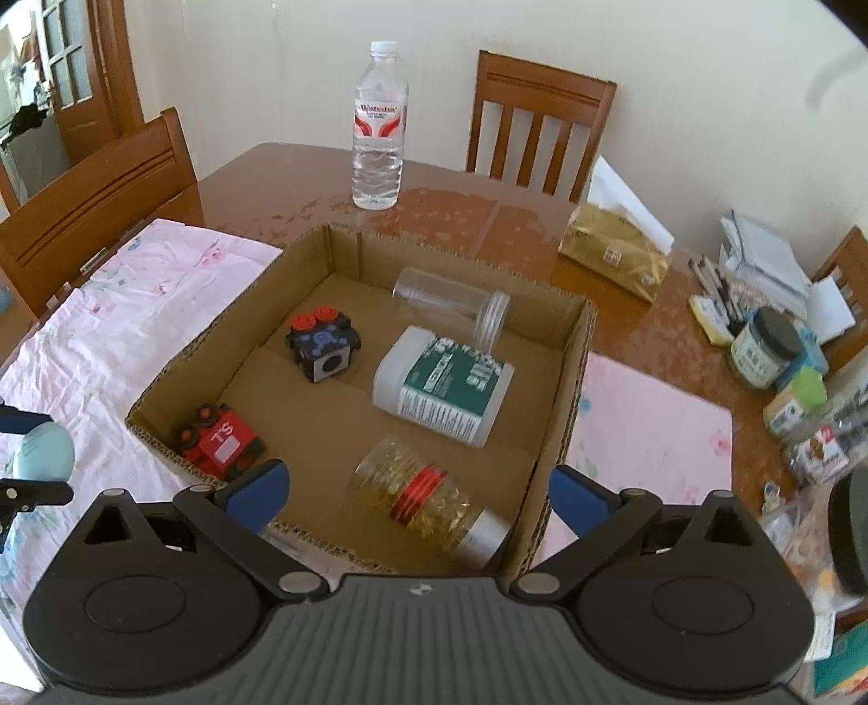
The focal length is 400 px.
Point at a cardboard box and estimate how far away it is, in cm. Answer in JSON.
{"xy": [324, 427], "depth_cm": 28.0}
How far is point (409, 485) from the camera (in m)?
0.215
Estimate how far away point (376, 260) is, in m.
0.354
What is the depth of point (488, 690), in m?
0.035
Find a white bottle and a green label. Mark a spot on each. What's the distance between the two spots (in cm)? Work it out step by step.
White bottle: pixel (381, 94), depth ≈ 36.4 cm
Green label: pixel (459, 375), depth ≈ 26.1 cm
Difference across the image ≈ 31.5 cm
Depth difference = 36.4 - 26.1 = 10.3 cm
Straight-line distance = √(difference across the image² + depth difference²) = √(31.5² + 10.3²) = 33.1 cm
